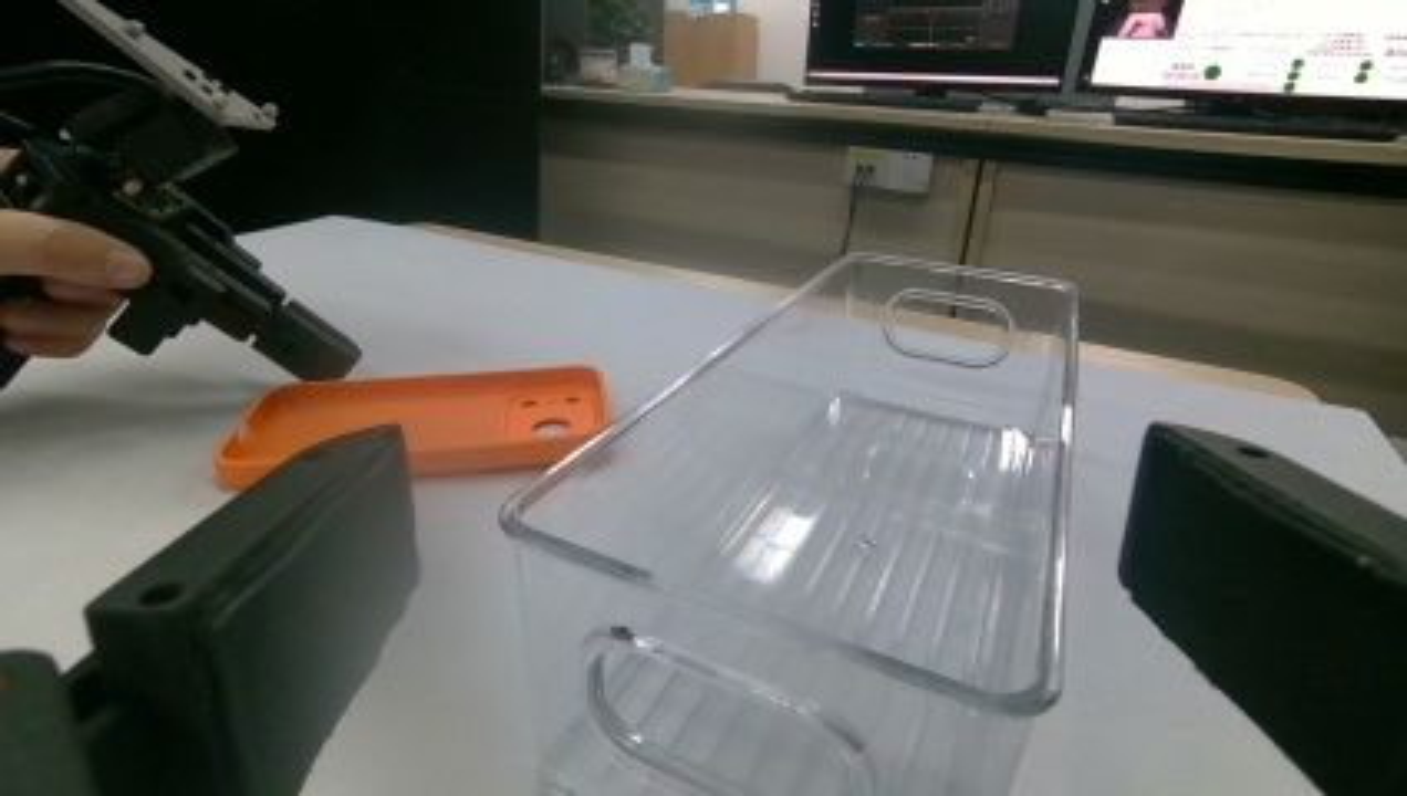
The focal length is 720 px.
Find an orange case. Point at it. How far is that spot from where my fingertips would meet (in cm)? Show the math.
Where the fingertips would meet: pixel (759, 439), depth ≈ 11.2 cm
Orange case: pixel (499, 419), depth ≈ 32.7 cm
Ahead = object depth - fingertip depth = 32.7 - 11.2 = 21.5 cm
Right of the fingertips ≈ -10.1 cm
Down from the fingertips ≈ 0.4 cm
Total distance = √(ahead² + right² + down²) = √(21.5² + (-10.1)² + 0.4²) = 23.8 cm
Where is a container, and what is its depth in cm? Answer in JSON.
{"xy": [788, 545], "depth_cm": 25.4}
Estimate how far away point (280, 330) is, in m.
0.321
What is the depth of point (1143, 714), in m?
0.193
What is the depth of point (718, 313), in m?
0.476
